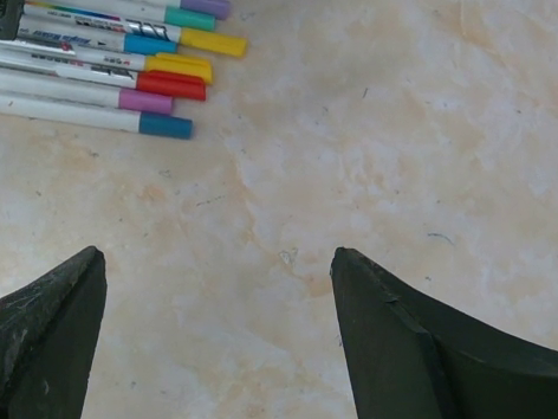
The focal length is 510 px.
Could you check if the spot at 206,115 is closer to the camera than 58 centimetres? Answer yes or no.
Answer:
Yes
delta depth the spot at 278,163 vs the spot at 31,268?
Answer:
4.3 centimetres
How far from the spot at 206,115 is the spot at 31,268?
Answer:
13.3 centimetres
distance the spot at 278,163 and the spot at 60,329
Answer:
22.0 centimetres
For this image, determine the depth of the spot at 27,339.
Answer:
8.7 centimetres
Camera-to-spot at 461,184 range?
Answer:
34.1 centimetres
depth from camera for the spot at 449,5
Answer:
36.0 centimetres
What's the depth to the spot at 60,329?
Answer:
10.4 centimetres
